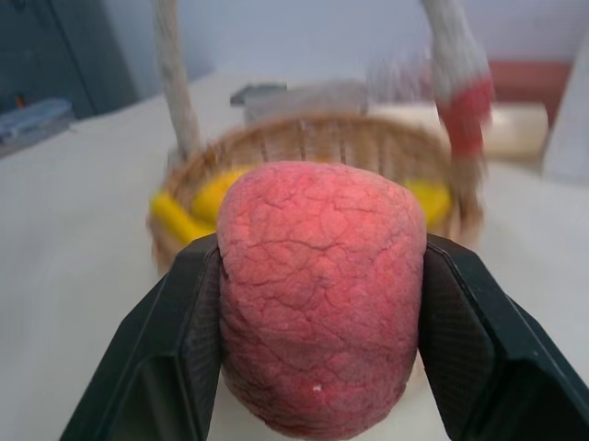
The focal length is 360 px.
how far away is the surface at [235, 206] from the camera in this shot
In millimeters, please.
approximately 81 millimeters
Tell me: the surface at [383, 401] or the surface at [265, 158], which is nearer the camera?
the surface at [383, 401]
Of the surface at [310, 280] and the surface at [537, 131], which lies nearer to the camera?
the surface at [310, 280]
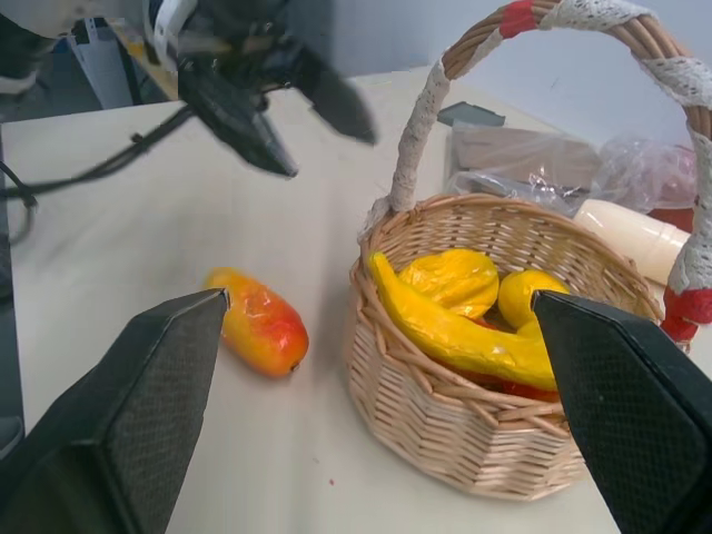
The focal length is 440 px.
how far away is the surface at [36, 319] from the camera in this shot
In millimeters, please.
approximately 349 millimeters
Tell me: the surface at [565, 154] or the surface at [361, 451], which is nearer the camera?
the surface at [361, 451]
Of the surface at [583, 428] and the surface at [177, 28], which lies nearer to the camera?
the surface at [583, 428]
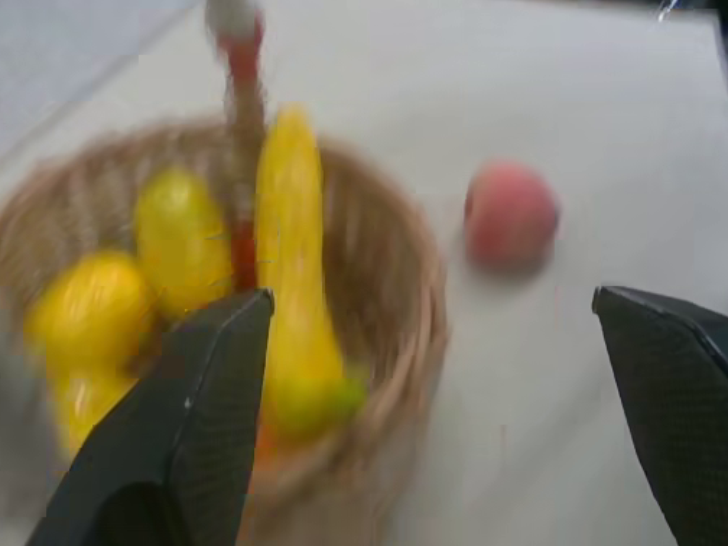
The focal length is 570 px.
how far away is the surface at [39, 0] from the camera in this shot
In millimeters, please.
approximately 396 millimeters
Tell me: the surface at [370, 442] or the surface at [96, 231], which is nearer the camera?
the surface at [370, 442]
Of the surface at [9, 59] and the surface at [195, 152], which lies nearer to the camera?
the surface at [195, 152]
